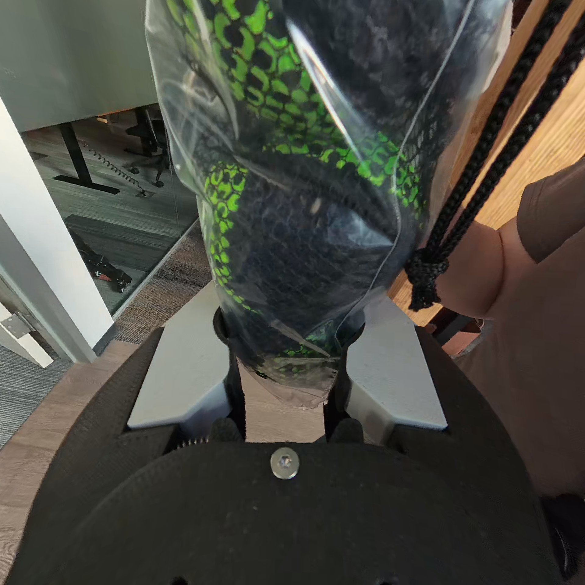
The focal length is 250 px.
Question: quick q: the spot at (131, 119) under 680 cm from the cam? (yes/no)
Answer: Yes

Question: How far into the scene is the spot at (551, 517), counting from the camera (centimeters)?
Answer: 15.2 cm

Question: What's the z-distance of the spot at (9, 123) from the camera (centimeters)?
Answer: 67.3 cm

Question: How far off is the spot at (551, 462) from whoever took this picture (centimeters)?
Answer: 16.8 cm

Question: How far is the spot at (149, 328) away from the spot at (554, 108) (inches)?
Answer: 66.2 in

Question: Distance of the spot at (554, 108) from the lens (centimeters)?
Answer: 41.7 cm

